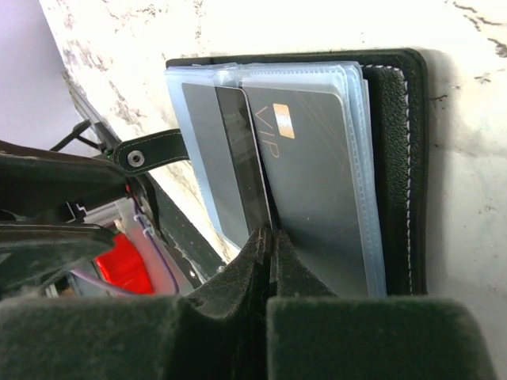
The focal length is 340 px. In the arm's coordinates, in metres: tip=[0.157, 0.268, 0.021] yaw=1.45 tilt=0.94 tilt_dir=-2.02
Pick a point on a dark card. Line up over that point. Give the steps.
Dark card: at (299, 116)
Where the gripper would land: (293, 225)
Gap right in the image ≈ 0.019 m
Gap up in the image ≈ 0.061 m
Image right, in the arm's axes = (cos(yaw), sin(yaw)) = (cos(1.45), sin(1.45)) = (0.121, 0.993)
Image up, in the arm's axes = (-sin(yaw), cos(yaw)) = (-0.993, 0.121)
Move = gap right · image right + gap up · image up = 0.019 · (0.121, 0.993) + 0.061 · (-0.993, 0.121) = (-0.058, 0.026) m
Goal = tip + move = (0.157, 0.268) + (-0.058, 0.026) = (0.099, 0.294) m
Distance to move = √((-0.058)² + 0.026²) = 0.064 m
Lined up before the move (within 0.02 m)? 0.064 ≥ 0.02, so no
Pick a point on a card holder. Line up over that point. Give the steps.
Card holder: at (394, 67)
Where the gripper would land: (293, 225)
Gap right in the image ≈ 0.046 m
Gap up in the image ≈ 0.080 m
Image right, in the arm's axes = (cos(yaw), sin(yaw)) = (cos(1.45), sin(1.45)) = (0.121, 0.993)
Image up, in the arm's axes = (-sin(yaw), cos(yaw)) = (-0.993, 0.121)
Move = gap right · image right + gap up · image up = 0.046 · (0.121, 0.993) + 0.080 · (-0.993, 0.121) = (-0.074, 0.055) m
Goal = tip + move = (0.157, 0.268) + (-0.074, 0.055) = (0.083, 0.323) m
Distance to move = √((-0.074)² + 0.055²) = 0.092 m
Lined up before the move (within 0.02 m)? 0.092 ≥ 0.02, so no
